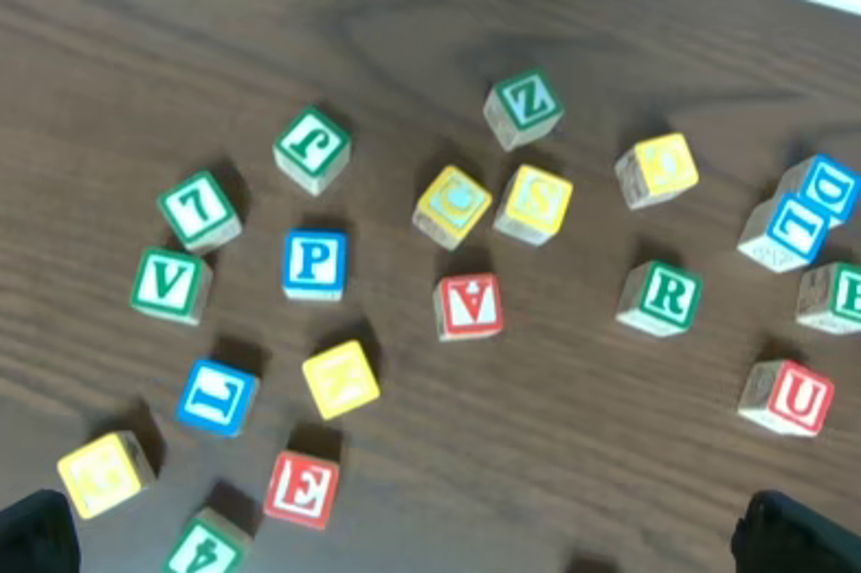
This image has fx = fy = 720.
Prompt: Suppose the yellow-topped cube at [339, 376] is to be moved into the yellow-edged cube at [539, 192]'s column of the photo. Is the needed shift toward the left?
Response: no

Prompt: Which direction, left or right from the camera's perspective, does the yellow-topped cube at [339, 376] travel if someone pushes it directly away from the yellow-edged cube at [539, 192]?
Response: left

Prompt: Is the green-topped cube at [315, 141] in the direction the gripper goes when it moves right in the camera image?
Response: no

